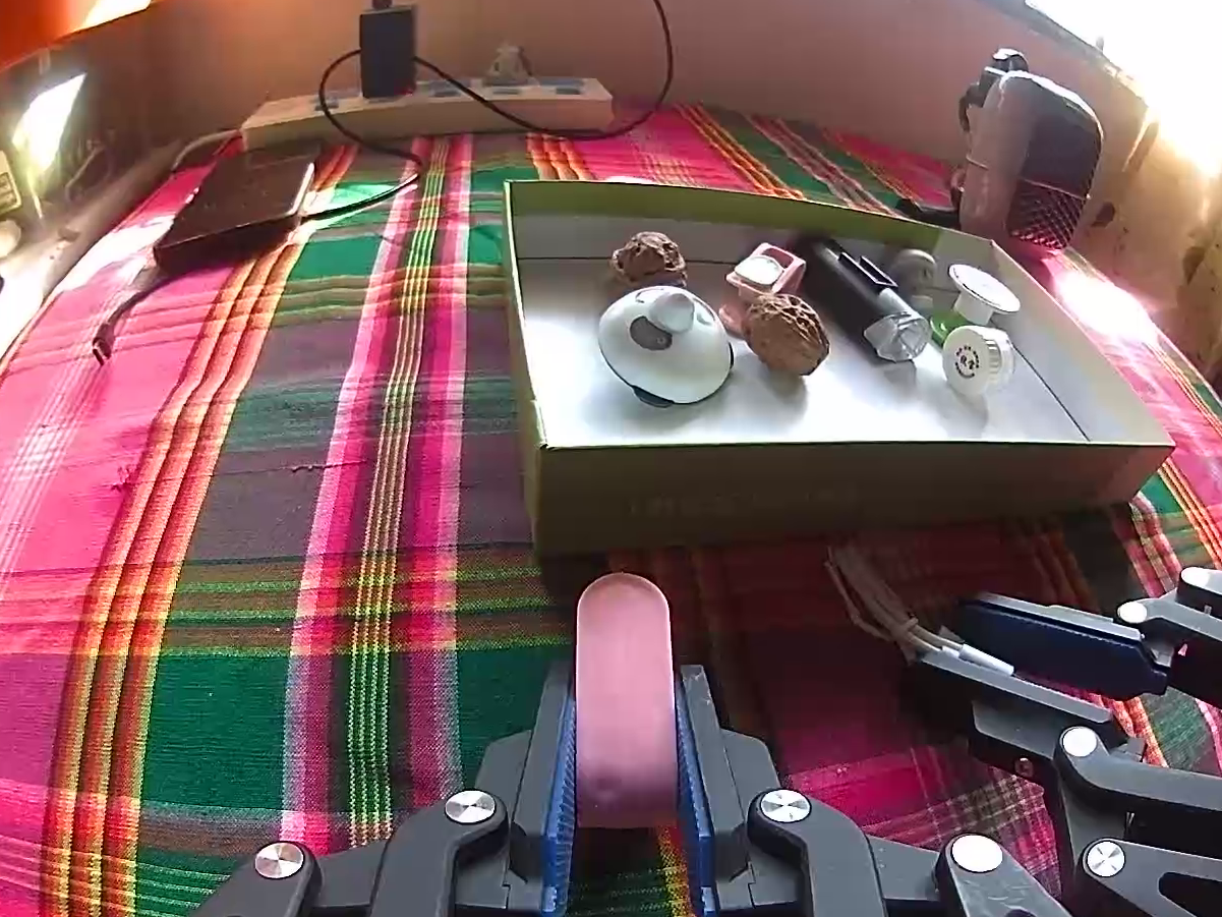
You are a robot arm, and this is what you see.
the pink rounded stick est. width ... 1.7 centimeters.
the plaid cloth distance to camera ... 13.1 centimeters.
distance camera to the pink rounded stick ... 11.4 centimeters.
